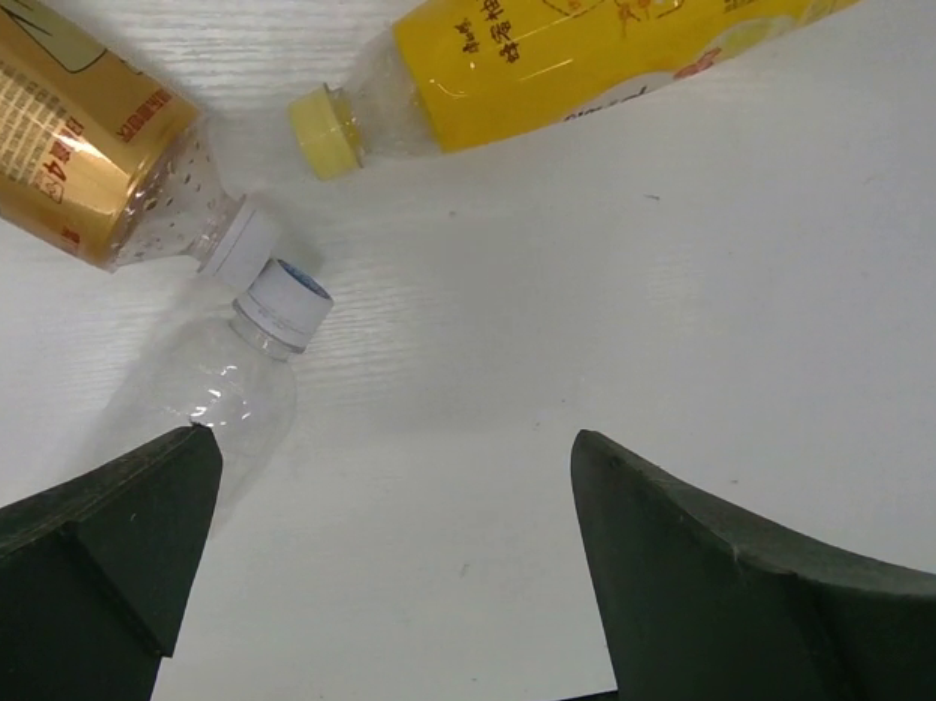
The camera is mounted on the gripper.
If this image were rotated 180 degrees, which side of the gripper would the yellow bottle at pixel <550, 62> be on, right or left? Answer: left
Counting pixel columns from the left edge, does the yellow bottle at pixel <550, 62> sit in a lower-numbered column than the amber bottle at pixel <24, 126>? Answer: no
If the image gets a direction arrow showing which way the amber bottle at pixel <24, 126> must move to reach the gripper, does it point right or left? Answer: right
